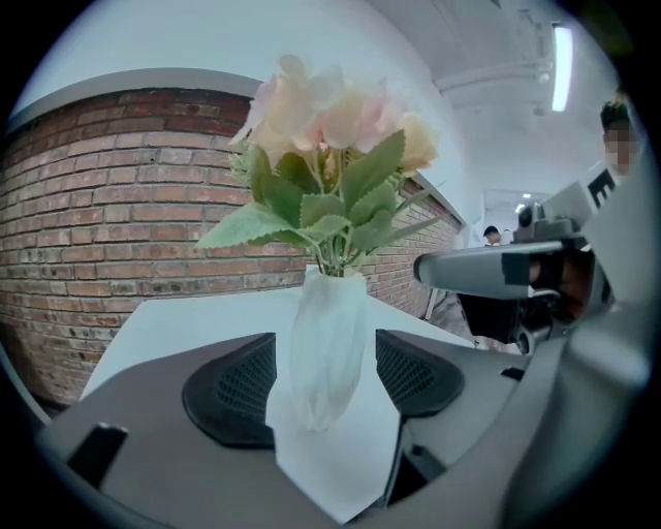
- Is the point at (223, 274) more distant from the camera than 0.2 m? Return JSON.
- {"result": true}
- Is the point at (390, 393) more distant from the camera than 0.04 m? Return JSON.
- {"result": true}
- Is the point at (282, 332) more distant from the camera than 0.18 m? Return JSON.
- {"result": true}
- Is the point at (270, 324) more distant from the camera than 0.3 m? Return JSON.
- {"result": true}
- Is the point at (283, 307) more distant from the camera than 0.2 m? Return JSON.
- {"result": true}
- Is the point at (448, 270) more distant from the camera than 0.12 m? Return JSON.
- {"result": false}
